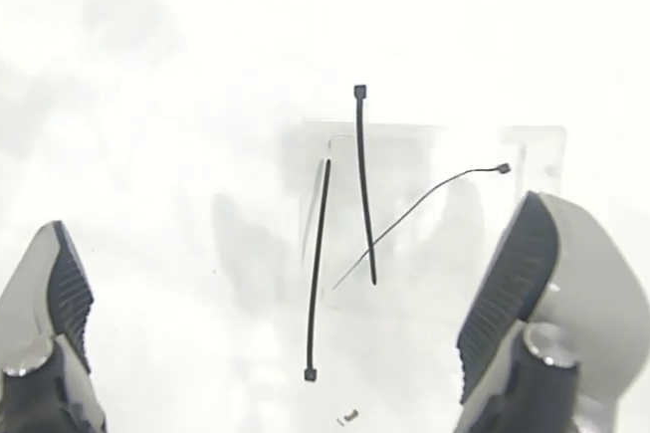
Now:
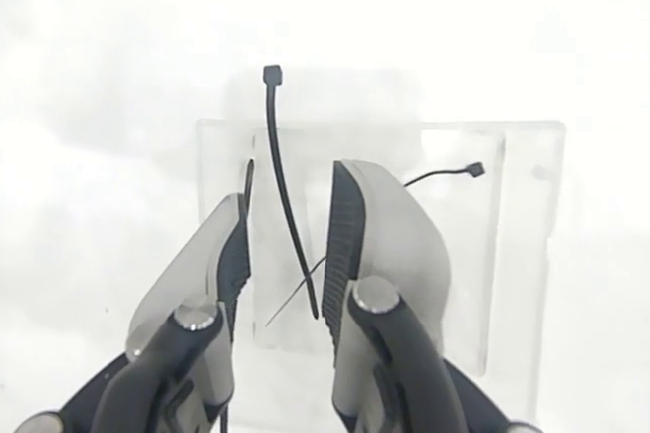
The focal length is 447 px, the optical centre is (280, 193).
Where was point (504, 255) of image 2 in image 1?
hidden
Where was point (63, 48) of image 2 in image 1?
[204, 63]
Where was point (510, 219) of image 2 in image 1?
hidden
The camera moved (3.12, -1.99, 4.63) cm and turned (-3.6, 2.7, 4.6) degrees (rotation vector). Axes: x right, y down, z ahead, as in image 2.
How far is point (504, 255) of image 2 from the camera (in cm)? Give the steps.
Same point in image 1: hidden, so can't triangulate
Depth by eye ≈ 15.0 cm
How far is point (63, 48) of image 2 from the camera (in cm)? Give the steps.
Same point in image 1: (204, 63)
Lens distortion: small
Corrected for the turn = (204, 63) rotated by (3.6, -2.7, -4.6) degrees = (169, 38)
Disparity in x = 169 - 63 = 106 px
Pixels from centre = 169 - 280 = -111 px
Depth = (focal length × move right - pixels from centre × move ahead) / disparity = (447 × 3.12 - (-111) × 4.63) / 106 = (1394.64 - (-513.93)) / 106 = 1908.57 / 106 = 18.0 cm
